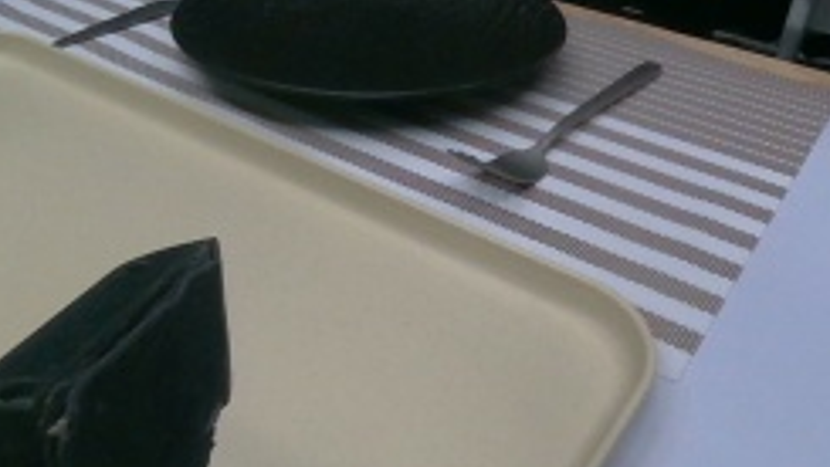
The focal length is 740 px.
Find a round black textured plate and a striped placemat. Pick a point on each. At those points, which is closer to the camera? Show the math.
Round black textured plate: at (330, 28), depth ≈ 41.4 cm
Striped placemat: at (648, 211), depth ≈ 29.9 cm
Comparison: 29.9 < 41.4
Closer: striped placemat
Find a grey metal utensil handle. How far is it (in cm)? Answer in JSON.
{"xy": [635, 79], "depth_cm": 39.4}
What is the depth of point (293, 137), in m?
0.331
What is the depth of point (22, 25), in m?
0.415
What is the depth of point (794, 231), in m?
0.294
